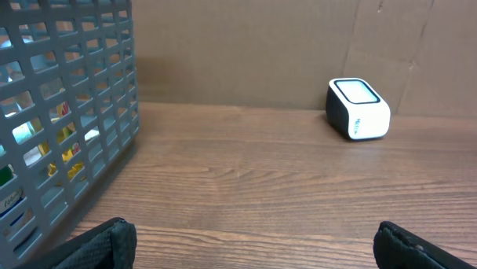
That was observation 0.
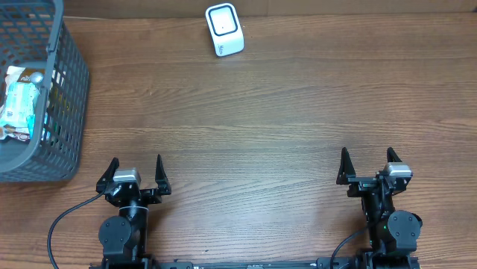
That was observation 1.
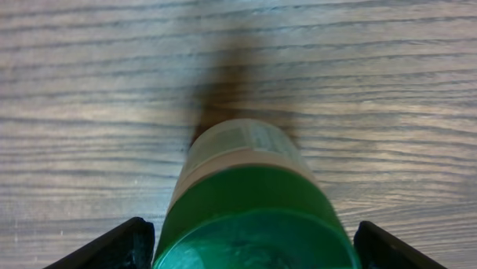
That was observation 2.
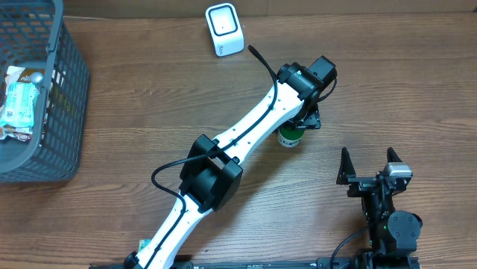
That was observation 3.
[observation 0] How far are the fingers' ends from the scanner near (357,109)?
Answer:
16.9 inches
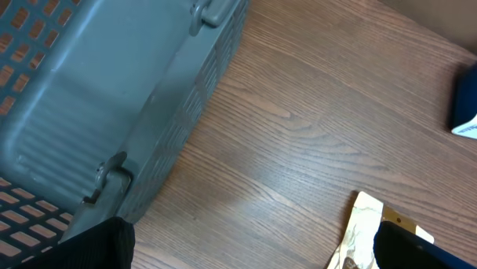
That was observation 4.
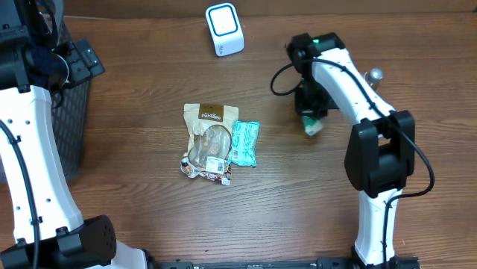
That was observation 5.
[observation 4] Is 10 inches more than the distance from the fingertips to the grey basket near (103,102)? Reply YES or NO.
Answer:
NO
